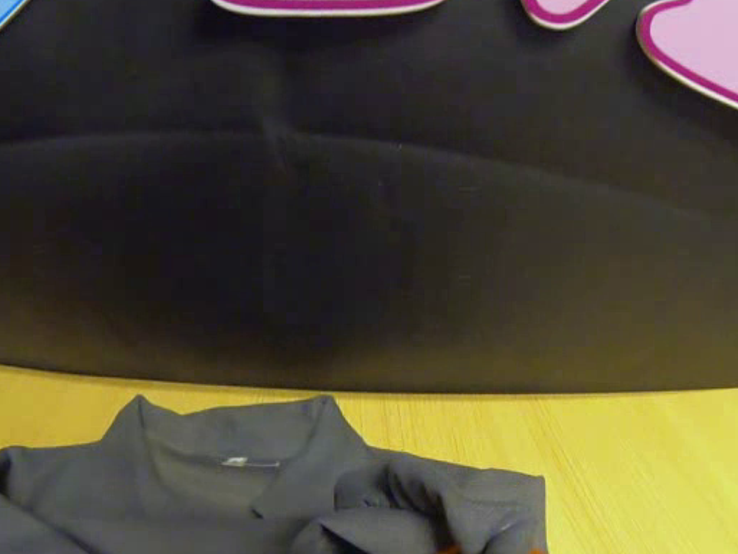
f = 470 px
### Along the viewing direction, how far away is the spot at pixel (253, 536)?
It's 0.244 m away.

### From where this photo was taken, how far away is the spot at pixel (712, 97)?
Roughly 0.190 m from the viewpoint.

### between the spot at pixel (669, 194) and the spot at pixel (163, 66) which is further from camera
The spot at pixel (669, 194) is further away.

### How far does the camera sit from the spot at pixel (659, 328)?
The depth is 0.321 m.

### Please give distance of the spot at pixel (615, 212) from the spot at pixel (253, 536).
Straight line: 0.325 m.

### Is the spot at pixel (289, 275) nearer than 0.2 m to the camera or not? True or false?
false

